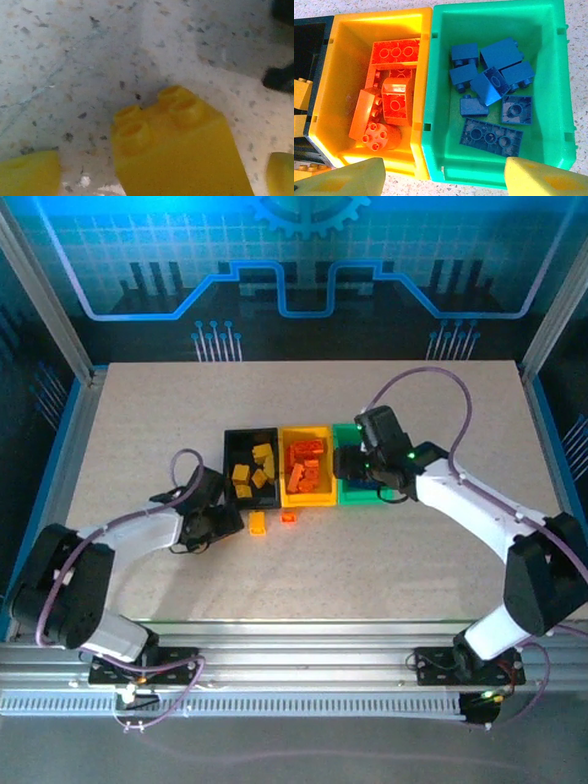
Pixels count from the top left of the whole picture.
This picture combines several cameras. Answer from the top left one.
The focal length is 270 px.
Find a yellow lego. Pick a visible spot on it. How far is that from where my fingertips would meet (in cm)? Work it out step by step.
Where the fingertips would meet: pixel (161, 165), depth: about 9.3 cm
Yellow lego: pixel (183, 172), depth: about 7.1 cm
Ahead = object depth - fingertip depth = 7.1 - 9.3 = -2.2 cm
Right of the fingertips: about 0.5 cm
Down from the fingertips: about -0.7 cm
Distance = sqrt(ahead^2 + right^2 + down^2) = sqrt((-2.2)^2 + 0.5^2 + (-0.7)^2) = 2.4 cm
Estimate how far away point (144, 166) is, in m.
0.069
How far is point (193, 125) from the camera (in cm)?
7.3
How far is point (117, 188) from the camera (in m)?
0.100
